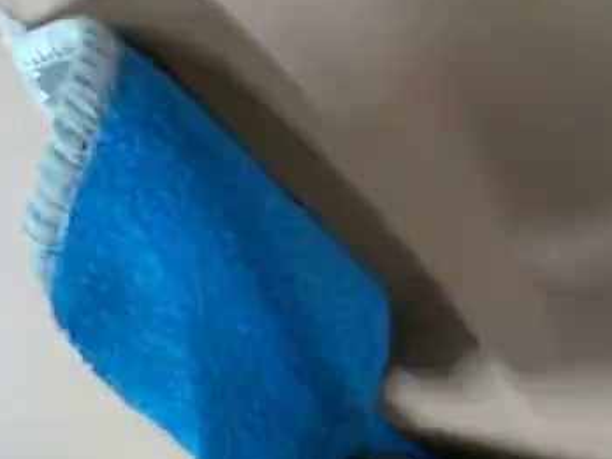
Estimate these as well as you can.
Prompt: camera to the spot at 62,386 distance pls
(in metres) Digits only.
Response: 0.229

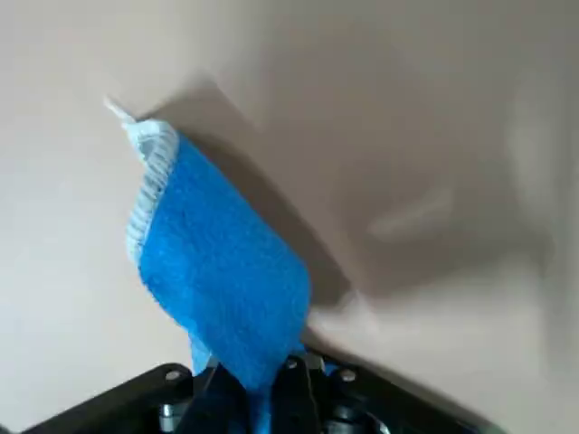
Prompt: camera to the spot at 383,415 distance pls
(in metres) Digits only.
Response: 0.087

